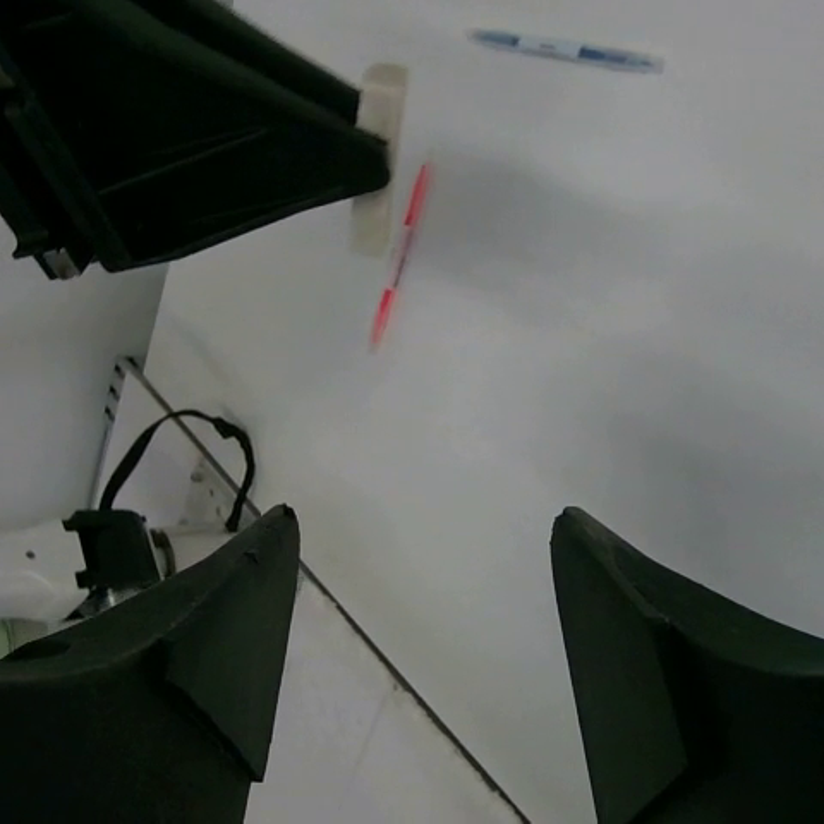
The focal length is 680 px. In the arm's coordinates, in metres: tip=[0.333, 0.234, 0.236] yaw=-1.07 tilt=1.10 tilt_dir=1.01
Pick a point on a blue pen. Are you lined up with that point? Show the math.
Blue pen: pixel (526, 43)
Where the gripper would land, going straight down: (774, 476)
Error right in the image: about -0.139 m
Error up in the image: about 0.273 m
Image right, in the arm's axes = (cos(yaw), sin(yaw)) = (cos(-1.07), sin(-1.07)) = (0.480, -0.877)
Image up, in the arm's axes = (-sin(yaw), cos(yaw)) = (0.877, 0.480)
Move = error right * image right + error up * image up = -0.139 * (0.480, -0.877) + 0.273 * (0.877, 0.480) = (0.173, 0.253) m
Target = tip + move = (0.333, 0.234) + (0.173, 0.253) = (0.506, 0.487) m
Length of the move = sqrt(0.173^2 + 0.253^2) = 0.306 m
Lined up (within 0.02 m)? 0.306 >= 0.02, so no
